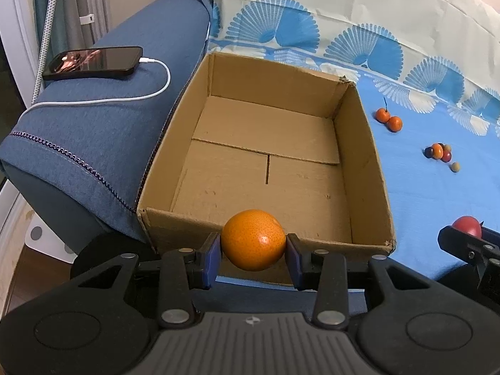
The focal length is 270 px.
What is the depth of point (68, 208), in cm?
24.8
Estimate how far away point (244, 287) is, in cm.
34.0
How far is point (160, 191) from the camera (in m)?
0.30
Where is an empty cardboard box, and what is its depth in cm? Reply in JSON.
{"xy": [362, 166], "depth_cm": 37.8}
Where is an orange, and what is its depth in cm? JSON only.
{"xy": [253, 239], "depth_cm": 13.2}
